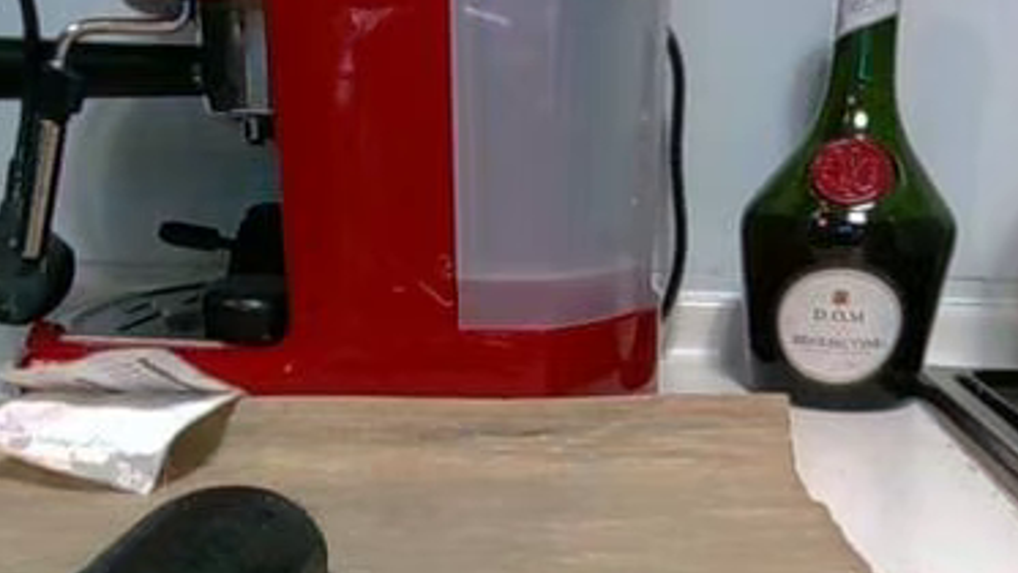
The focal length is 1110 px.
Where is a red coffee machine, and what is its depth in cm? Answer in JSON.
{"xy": [416, 1], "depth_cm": 38.3}
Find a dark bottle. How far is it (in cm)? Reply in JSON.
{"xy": [847, 233], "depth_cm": 48.6}
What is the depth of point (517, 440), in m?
0.410
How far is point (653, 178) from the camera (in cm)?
45.3
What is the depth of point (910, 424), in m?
0.475
